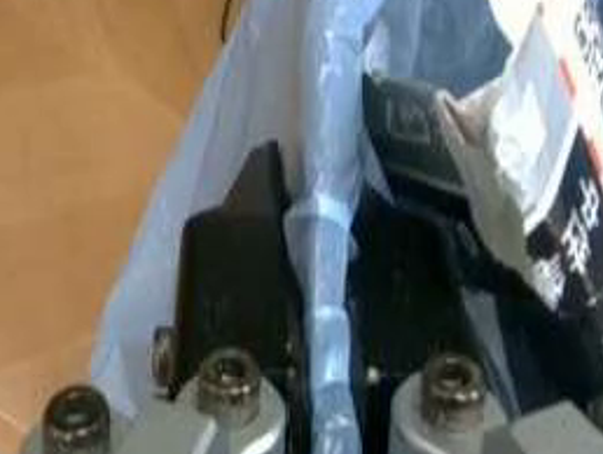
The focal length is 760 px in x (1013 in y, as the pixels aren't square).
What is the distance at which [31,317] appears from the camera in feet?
2.794

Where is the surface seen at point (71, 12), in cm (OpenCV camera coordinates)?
(-32.3, -22.4, 102.5)

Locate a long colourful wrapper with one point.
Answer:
(555, 129)

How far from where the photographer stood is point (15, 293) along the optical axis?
33.54 inches

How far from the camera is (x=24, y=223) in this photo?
887mm

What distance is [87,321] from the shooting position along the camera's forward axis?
2.882 ft

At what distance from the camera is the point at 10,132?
92.1cm

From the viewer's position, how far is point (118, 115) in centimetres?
100.0

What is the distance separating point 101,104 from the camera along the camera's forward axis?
995 millimetres

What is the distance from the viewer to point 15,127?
926 mm

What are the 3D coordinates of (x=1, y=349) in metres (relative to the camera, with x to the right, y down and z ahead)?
(-0.337, 0.103, 0.823)
